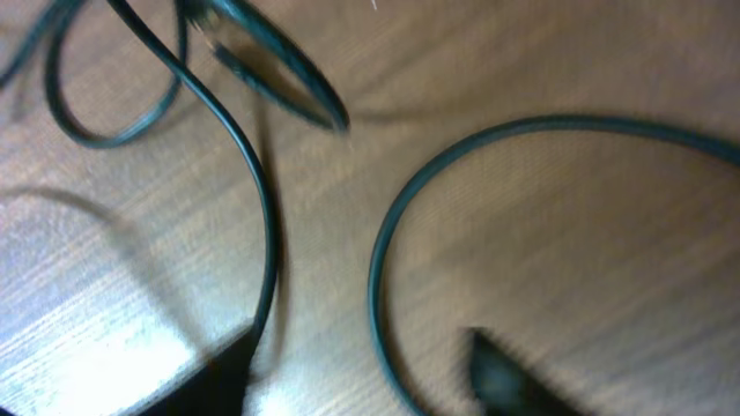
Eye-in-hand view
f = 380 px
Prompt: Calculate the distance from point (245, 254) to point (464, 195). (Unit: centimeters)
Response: Around 10.1 centimeters, point to point.

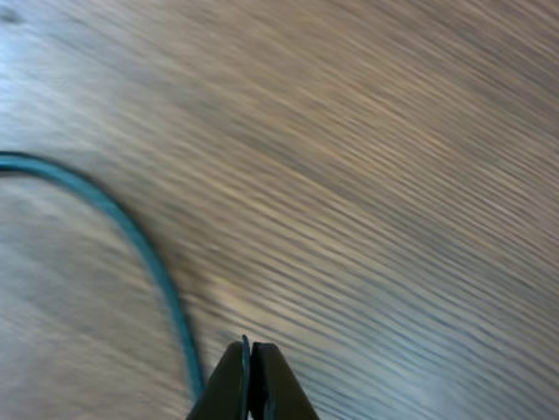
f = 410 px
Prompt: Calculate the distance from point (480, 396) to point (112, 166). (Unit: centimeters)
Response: Around 13.5 centimeters, point to point.

